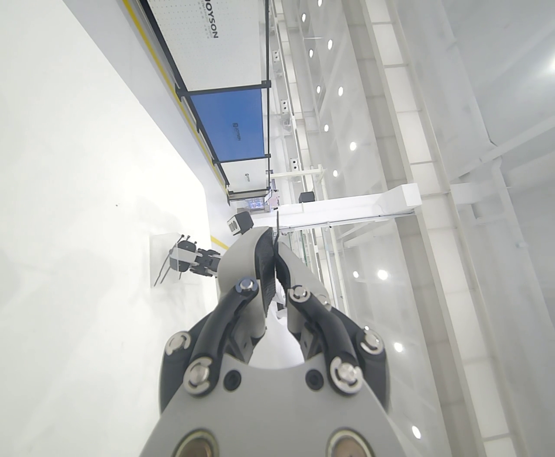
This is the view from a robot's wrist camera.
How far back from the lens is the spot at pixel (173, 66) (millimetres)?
About 1615 mm.

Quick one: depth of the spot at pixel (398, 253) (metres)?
About 3.007 m.

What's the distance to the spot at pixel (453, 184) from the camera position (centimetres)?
About 234.0 cm.

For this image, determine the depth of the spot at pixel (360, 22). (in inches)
About 124.3 in.

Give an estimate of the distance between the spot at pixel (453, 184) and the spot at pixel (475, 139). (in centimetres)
About 51.0 cm.

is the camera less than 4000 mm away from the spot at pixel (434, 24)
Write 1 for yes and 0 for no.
1

